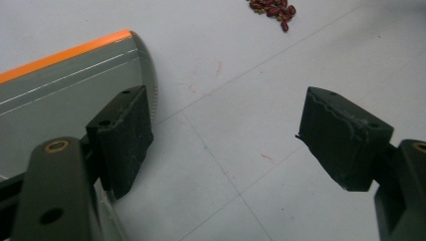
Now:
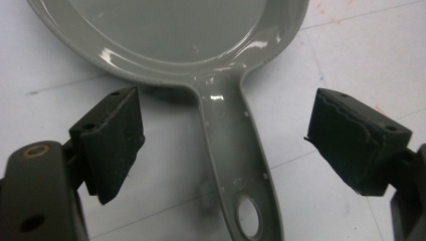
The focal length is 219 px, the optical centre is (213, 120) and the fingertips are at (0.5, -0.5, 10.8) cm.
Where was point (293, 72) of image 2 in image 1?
[178, 151]
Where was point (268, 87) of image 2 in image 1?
[157, 172]
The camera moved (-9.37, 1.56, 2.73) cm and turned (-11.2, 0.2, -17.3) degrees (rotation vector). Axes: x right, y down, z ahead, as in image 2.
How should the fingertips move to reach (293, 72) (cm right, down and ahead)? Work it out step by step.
Match in image 1: (178, 151)
Lens distortion: small
With the camera's turn undone = (178, 151) rotated by (11.2, -0.2, 17.3) degrees = (176, 97)
Disparity in x = 176 - 293 = -117 px
Pixels from centre = 176 - 213 = -37 px
Depth = (focal length × move right - pixels from centre × move ahead) / disparity = (219 × (-9.37) - (-37) × 2.73) / (-117) = (-2052.03 - (-101.01)) / (-117) = -1951.02 / (-117) = 16.7 cm
Right of the camera = (x - centre x) × depth / focal length = (293 - 213) × 16.7 / 219 = 6.1 cm
Down from the camera = (y - centre y) × depth / focal length = (72 - 120) × 16.7 / 219 = -3.7 cm
From the fingertips = (right, down, depth) - fingertips = (6.1, -3.7, 16.7) - (0.5, -0.5, 10.8) = (5.6, -3.2, 5.9) cm
Is that point where the fingertips would close? no
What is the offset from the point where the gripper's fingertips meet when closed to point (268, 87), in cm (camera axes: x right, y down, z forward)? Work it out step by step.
Match in image 1: (157, 172)
Lens distortion: small
With the camera's turn undone = (157, 172) rotated by (11.2, -0.2, 17.3) degrees = (151, 110)
Disparity in x = 151 - 268 = -117 px
Pixels from centre = 151 - 213 = -62 px
Depth = (focal length × move right - pixels from centre × move ahead) / disparity = (219 × (-9.37) - (-62) × 2.73) / (-117) = (-2052.03 - (-169.26)) / (-117) = -1882.77 / (-117) = 16.1 cm
Right of the camera = (x - centre x) × depth / focal length = (268 - 213) × 16.1 / 219 = 4.0 cm
Down from the camera = (y - centre y) × depth / focal length = (87 - 120) × 16.1 / 219 = -2.4 cm
From the fingertips = (right, down, depth) - fingertips = (4.0, -2.4, 16.1) - (0.5, -0.5, 10.8) = (3.5, -1.9, 5.3) cm
Is that point where the fingertips would close? no
